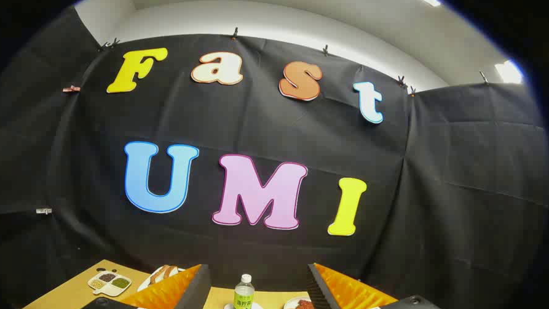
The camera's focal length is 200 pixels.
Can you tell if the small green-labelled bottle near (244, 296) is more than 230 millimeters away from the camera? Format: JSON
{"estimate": true}
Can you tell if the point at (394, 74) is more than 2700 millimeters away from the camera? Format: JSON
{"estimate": false}
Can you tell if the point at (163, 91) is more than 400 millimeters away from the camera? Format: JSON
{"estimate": true}
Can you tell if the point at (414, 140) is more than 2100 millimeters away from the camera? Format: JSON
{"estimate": false}
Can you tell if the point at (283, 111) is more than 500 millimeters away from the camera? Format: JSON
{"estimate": true}
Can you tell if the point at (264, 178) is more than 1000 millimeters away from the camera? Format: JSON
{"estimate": false}
